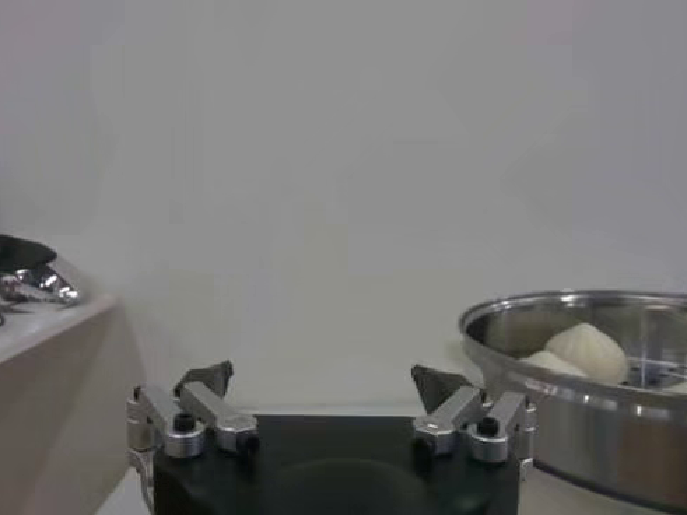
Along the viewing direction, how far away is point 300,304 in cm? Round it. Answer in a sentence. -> The camera sees point 300,304 at a depth of 74cm.
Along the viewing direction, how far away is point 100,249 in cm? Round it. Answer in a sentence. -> The camera sees point 100,249 at a depth of 74cm.
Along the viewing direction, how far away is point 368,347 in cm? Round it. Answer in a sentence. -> The camera sees point 368,347 at a depth of 75cm.
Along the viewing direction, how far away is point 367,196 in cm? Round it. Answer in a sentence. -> The camera sees point 367,196 at a depth of 72cm.
